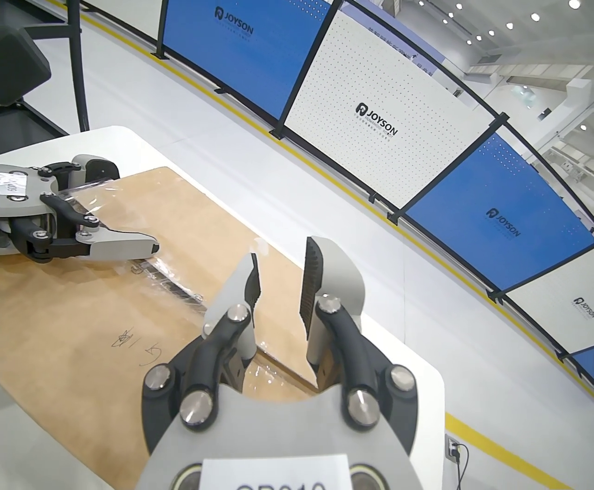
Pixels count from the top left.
<question>Point [190, 21] or point [82, 147], which one's closer? Answer in a sentence.</question>
<answer>In this photo, of point [82, 147] and point [190, 21], the one closer to the camera is point [82, 147].</answer>
<question>Is it point [152, 77] or point [120, 120] that's closer to the camera? Answer in a sentence.</question>
<answer>Of point [152, 77] and point [120, 120], nearest the camera position is point [120, 120].</answer>
<question>I want to know how far point [196, 61] is from the camera. Report lengths in metres. Tell me briefly.</question>
<answer>Point [196, 61] is at a depth of 2.13 metres.</answer>
<question>does the camera sit more than 0.9 metres from point [261, 85]
True or false?</question>
<answer>true</answer>
<question>Any idea how far point [82, 147] is from point [120, 120]? Report lengths in metres. Answer in a sentence.</question>
<answer>Taking depth into account, point [82, 147] and point [120, 120] are 1.32 metres apart.</answer>
<question>please estimate depth for point [426, 162]
Report lengths in metres. Tell me briefly.</question>
<answer>The camera sees point [426, 162] at a depth of 1.97 metres.</answer>
